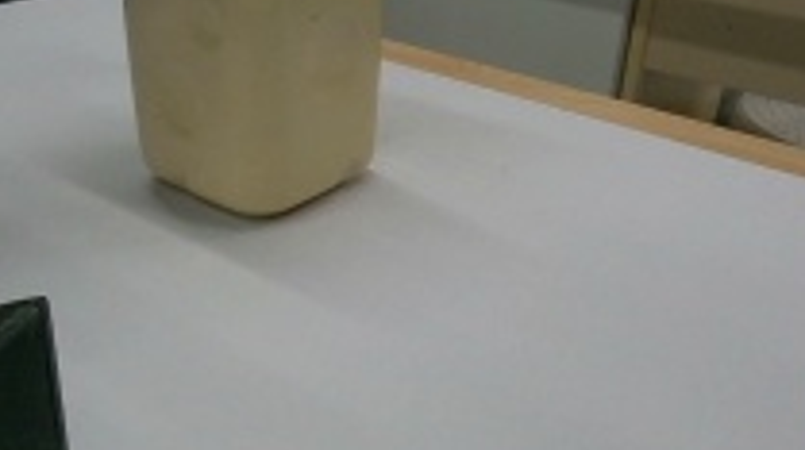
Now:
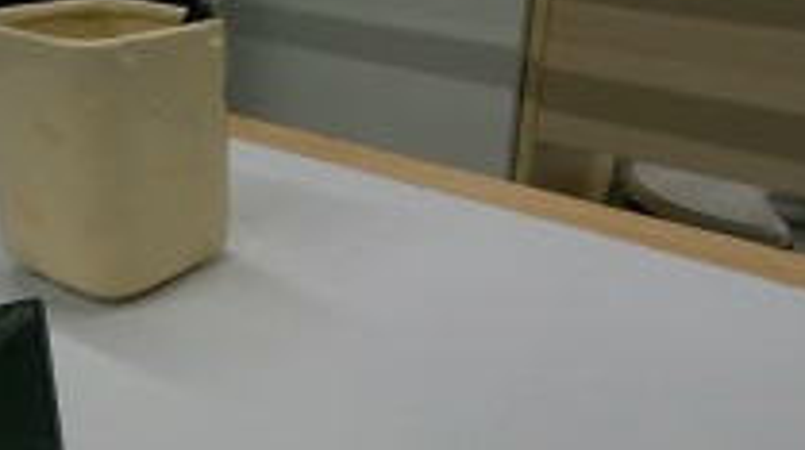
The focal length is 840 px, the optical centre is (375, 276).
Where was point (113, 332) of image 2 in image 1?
[259, 250]
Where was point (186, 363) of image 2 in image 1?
[340, 286]
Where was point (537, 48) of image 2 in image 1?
out of view
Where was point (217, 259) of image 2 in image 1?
[361, 178]
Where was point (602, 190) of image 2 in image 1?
[707, 124]
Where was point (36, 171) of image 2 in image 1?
[186, 77]
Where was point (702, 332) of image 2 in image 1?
out of view
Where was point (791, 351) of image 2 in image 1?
out of view
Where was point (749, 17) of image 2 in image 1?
out of view
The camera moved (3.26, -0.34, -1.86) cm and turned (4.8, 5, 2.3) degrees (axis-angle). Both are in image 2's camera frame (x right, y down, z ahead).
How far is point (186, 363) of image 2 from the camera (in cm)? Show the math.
Match in image 1: (340, 286)
Lens distortion: small
Corrected for the turn = (340, 286) rotated by (-4.8, -5, -2.3) degrees = (268, 360)
Parallax in x = 268 - 186 = 82 px
Pixels from centre = 268 - 375 = -107 px
Depth = (focal length * move right - pixels from centre * move ahead) / parallax = (840 * 3.26 - (-107) * (-1.86)) / 82 = (2738.4 - 199.02) / 82 = 2539.38 / 82 = 31.0 cm
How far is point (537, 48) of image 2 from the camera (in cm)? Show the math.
Match in image 1: out of view, so can't triangulate
Depth by eye ≈ 151.6 cm
